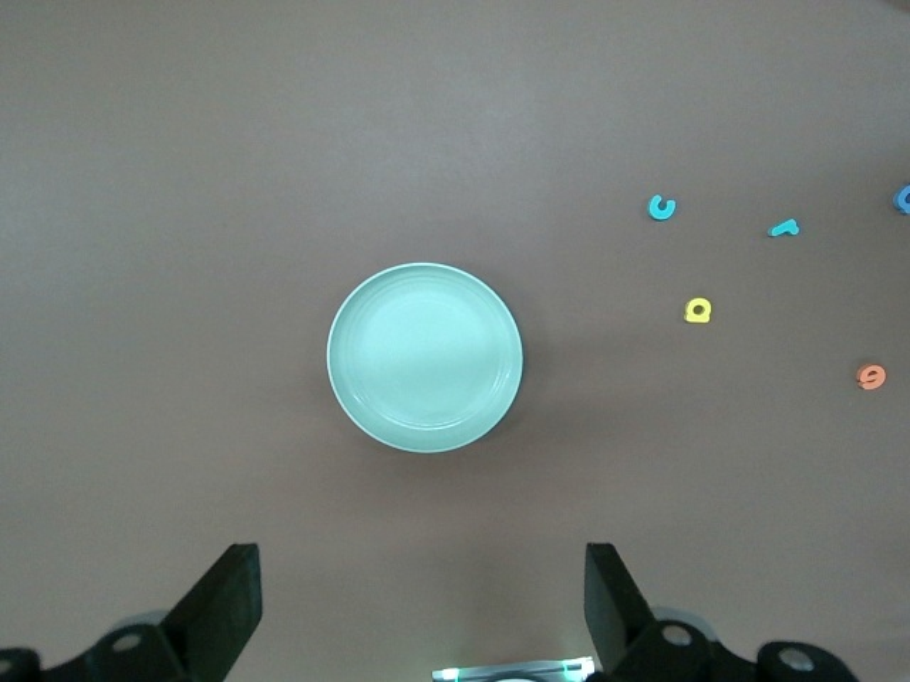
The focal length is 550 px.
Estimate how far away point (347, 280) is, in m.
0.568
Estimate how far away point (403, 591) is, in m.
0.643
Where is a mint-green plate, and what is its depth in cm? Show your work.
Location: (424, 341)
Edges: (327, 358), (521, 358)
Size in pixels = 521 − 327 = 194 px
Actual size ≈ 19.7 cm
Depth = focal length × actual size ÷ size in pixels = 550 × 19.7 ÷ 194 = 55.9 cm
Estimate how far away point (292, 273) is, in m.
0.568
